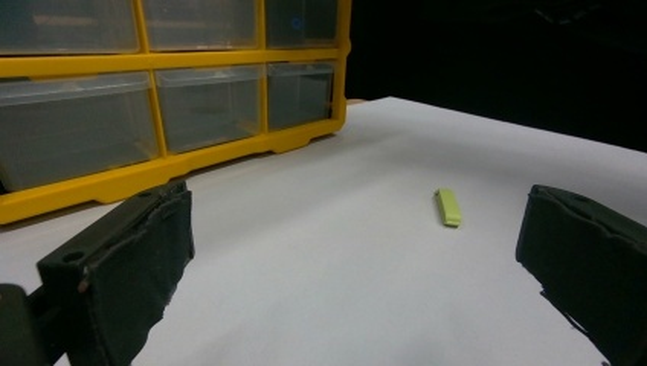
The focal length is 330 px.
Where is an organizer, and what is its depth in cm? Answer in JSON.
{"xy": [156, 87], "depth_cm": 29.2}
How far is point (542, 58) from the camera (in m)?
0.661
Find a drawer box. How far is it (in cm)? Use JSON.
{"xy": [75, 121], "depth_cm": 26.1}
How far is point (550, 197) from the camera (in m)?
0.084
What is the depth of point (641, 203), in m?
0.340
